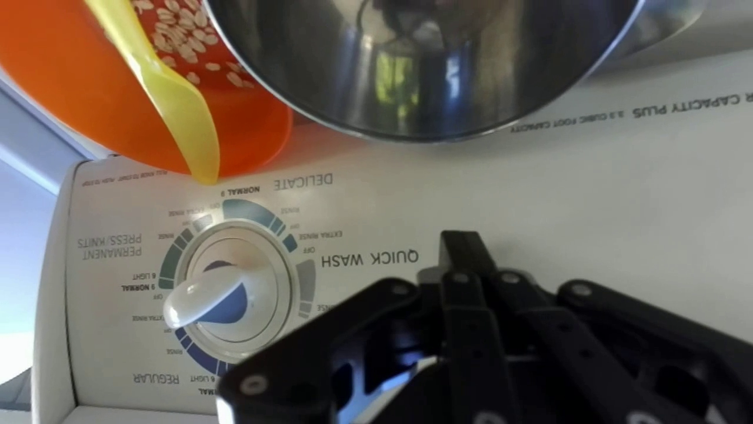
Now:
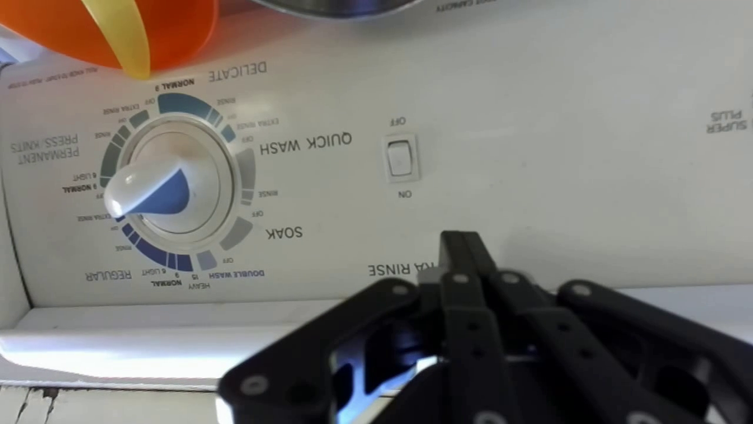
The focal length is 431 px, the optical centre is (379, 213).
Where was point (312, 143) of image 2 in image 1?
[376, 259]
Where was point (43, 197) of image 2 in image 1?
[102, 293]
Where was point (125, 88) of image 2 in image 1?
[192, 192]
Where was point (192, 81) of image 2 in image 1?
[257, 188]
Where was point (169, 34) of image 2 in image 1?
[239, 143]
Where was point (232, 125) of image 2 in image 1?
[294, 235]
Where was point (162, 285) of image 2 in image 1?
[209, 394]
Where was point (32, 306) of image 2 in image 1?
[77, 404]
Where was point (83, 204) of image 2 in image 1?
[139, 304]
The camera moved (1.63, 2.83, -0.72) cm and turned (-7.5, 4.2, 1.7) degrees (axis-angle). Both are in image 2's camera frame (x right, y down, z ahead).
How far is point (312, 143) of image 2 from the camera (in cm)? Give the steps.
In image 1: (376, 259)
Lens distortion: small
With the camera's turn undone = (376, 259) rotated by (7.5, -4.2, -1.7) degrees = (345, 203)
Disparity in y = 203 - 143 = 60 px
Pixels from centre = 203 - 213 = -10 px
Depth = (focal length * move down - pixels from centre * move ahead) / disparity = (431 * 2.83 - (-10) * (-0.72)) / 60 = (1219.73 - 7.2) / 60 = 1212.53 / 60 = 20.2 cm
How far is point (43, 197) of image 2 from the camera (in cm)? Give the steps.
In image 1: (102, 293)
Lens distortion: small
With the camera's turn undone = (102, 293) rotated by (7.5, -4.2, -1.7) degrees = (62, 247)
Disparity in y = 247 - 197 = 50 px
Pixels from centre = 247 - 213 = 34 px
Depth = (focal length * move down - pixels from centre * move ahead) / disparity = (431 * 2.83 - 34 * (-0.72)) / 50 = (1219.73 - (-24.48)) / 50 = 1244.21 / 50 = 24.9 cm
